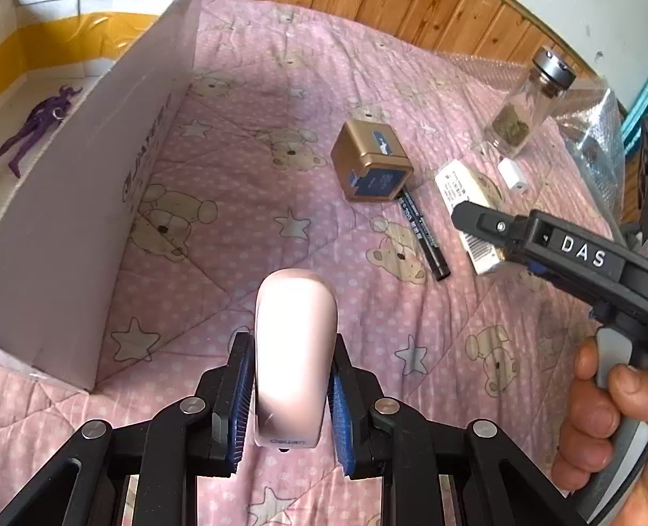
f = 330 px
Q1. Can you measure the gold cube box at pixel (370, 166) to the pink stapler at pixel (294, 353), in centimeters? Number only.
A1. 18

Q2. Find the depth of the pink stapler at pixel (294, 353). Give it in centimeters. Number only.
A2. 9

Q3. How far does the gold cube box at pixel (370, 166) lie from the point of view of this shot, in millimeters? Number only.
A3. 237

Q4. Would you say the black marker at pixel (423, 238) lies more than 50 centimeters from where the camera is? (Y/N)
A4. N

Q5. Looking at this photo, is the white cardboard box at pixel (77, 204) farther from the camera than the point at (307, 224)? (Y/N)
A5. N

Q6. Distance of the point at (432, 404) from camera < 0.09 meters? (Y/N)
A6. N

